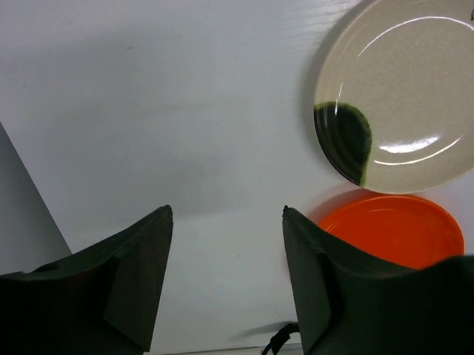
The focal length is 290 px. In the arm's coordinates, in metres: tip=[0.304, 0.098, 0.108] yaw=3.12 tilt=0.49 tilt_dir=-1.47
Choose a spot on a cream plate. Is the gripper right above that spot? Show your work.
Cream plate: pixel (394, 96)
Where the gripper would land: (239, 155)
Offset right in the picture ≈ 0.118 m
Offset up in the picture ≈ 0.049 m
Picture right, in the arm's axes = (cos(yaw), sin(yaw)) = (cos(3.12), sin(3.12)) = (-1.000, 0.022)
Picture up, in the arm's axes = (-sin(yaw), cos(yaw)) = (-0.022, -1.000)
Move = offset right × picture right + offset up × picture up = 0.118 × (-1.000, 0.022) + 0.049 × (-0.022, -1.000) = (-0.119, -0.046) m
New position = tip + move = (0.304, 0.098) + (-0.119, -0.046) = (0.185, 0.052) m
Distance to move = √((-0.119)² + (-0.046)²) = 0.128 m
Lined up (within 0.02 m)? 0.128 ≥ 0.02, so no
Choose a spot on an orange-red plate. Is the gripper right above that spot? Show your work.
Orange-red plate: pixel (407, 231)
Where the gripper would land: (239, 155)
Offset right in the picture ≈ 0.155 m
Offset up in the picture ≈ -0.072 m
Picture right, in the arm's axes = (cos(yaw), sin(yaw)) = (cos(3.12), sin(3.12)) = (-1.000, 0.022)
Picture up, in the arm's axes = (-sin(yaw), cos(yaw)) = (-0.022, -1.000)
Move = offset right × picture right + offset up × picture up = 0.155 × (-1.000, 0.022) + (-0.072) × (-0.022, -1.000) = (-0.153, 0.075) m
New position = tip + move = (0.304, 0.098) + (-0.153, 0.075) = (0.151, 0.173) m
Distance to move = √((-0.153)² + 0.075²) = 0.170 m
Lined up (within 0.02 m)? 0.170 ≥ 0.02, so no
